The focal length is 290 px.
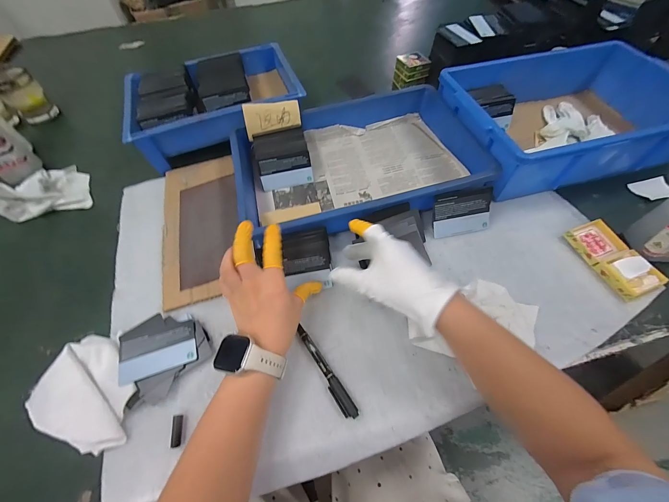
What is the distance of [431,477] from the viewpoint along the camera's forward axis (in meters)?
0.410

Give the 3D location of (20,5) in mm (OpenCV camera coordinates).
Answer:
(-1159, -904, 1069)

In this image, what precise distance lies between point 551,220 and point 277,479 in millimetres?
493

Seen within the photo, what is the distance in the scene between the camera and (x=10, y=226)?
461 millimetres

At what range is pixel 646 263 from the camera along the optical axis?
36.7 cm

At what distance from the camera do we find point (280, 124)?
491 millimetres

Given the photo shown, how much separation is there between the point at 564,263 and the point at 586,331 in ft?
0.311

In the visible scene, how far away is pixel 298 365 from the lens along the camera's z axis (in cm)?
34.3

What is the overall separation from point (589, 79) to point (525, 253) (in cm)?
42.4

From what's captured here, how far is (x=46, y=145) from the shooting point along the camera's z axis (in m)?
0.575

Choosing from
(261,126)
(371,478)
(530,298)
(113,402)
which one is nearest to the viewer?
(113,402)

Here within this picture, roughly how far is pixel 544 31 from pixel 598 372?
1.099 meters

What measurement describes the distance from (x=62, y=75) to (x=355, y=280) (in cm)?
96.9

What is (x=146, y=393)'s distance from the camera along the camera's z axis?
326 mm

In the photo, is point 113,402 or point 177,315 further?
point 177,315

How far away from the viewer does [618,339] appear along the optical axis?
13.61 inches

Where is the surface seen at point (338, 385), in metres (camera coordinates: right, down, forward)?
(0.005, 0.151, 0.325)

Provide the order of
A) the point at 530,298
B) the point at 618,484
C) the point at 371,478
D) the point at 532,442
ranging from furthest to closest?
the point at 371,478, the point at 530,298, the point at 532,442, the point at 618,484

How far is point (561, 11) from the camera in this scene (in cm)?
54.8

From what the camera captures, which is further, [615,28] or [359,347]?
[615,28]

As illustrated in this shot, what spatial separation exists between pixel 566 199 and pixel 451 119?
0.724 feet

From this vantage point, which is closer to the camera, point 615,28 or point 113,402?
point 113,402

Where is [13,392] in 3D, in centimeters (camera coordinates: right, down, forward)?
(-37.3, 16.4, 33.7)
